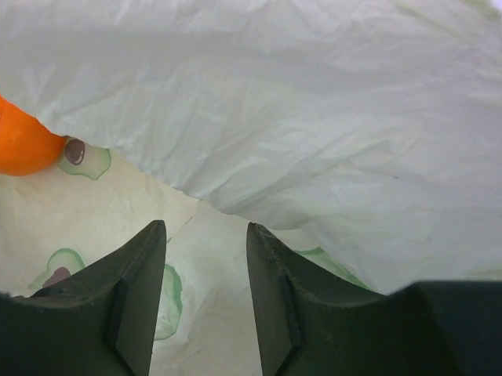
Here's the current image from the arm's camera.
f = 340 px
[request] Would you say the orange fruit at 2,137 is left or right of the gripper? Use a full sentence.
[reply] To bring the tool in line with the orange fruit at 2,137, nudge it left.
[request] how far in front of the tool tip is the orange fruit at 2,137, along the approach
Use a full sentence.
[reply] The orange fruit at 2,137 lies ahead of the gripper tips, along the gripper axis, by 10 cm.
